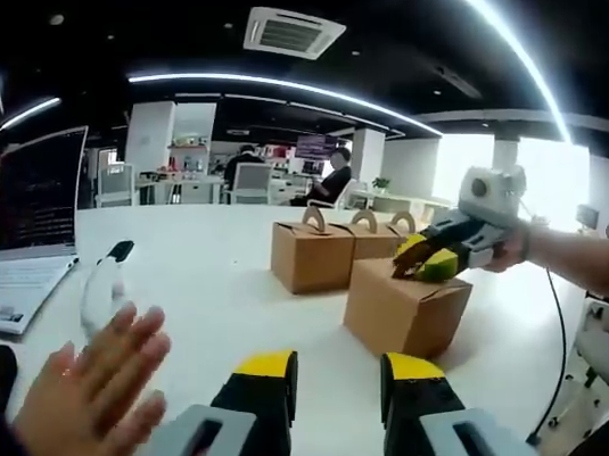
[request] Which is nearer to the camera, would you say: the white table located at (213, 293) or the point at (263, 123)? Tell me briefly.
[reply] The white table located at (213, 293), it seems.
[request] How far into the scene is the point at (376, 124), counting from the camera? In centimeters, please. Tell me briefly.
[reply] Close to 504.1cm.
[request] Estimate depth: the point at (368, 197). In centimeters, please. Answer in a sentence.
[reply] That's 439.1cm.
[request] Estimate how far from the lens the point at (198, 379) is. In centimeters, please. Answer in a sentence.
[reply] It's roughly 16.0cm from the lens.
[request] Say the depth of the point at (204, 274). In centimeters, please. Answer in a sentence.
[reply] The depth is 36.2cm.
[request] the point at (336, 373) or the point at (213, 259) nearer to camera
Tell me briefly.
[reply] The point at (336, 373), I think.
